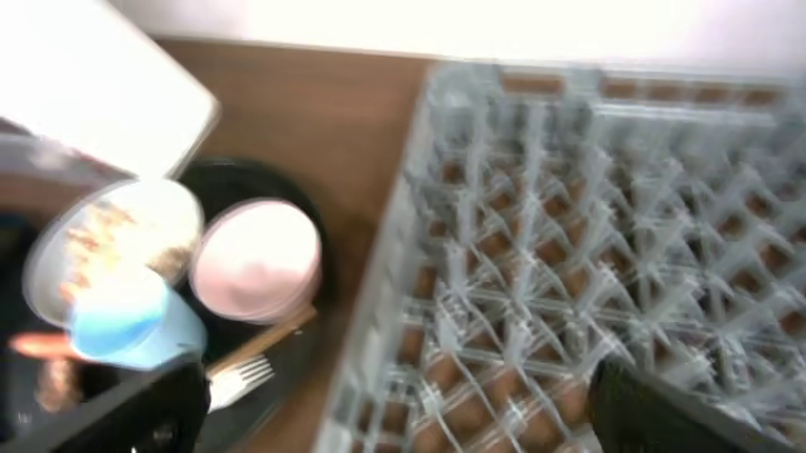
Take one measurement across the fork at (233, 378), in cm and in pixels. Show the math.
Real span ≈ 2.8 cm
Opposite edges: (227, 369), (244, 395)
Span in the image = √((244 − 227)² + (395 − 369)²) = 31 px
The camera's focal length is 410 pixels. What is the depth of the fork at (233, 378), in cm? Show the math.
Distance = focal length × real span / span in the image = 410 × 2.8 / 31 = 37.0 cm
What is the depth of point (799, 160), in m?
0.397
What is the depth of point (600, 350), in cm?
32.6
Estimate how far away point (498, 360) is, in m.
0.334
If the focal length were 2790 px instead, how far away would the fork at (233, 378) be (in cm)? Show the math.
Distance = focal length × real span / span in the image = 2790 × 2.8 / 31 = 252.0 cm
